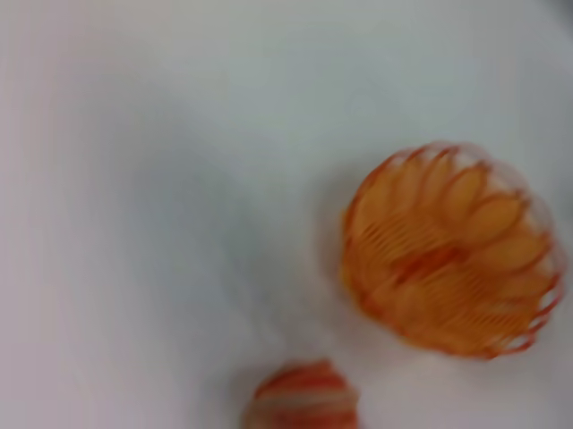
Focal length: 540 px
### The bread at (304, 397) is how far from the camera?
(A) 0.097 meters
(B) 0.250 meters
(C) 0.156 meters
(B) 0.250 meters

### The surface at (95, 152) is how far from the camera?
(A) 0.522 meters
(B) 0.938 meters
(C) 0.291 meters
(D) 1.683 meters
(C) 0.291 meters

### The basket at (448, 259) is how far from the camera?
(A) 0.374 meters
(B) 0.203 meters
(A) 0.374 meters

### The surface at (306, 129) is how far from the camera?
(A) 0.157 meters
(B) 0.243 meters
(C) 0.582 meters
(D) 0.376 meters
(D) 0.376 meters

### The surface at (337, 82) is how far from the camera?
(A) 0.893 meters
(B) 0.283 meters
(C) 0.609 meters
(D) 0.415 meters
(D) 0.415 meters

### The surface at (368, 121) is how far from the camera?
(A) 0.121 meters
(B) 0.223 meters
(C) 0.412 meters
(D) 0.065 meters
(C) 0.412 meters

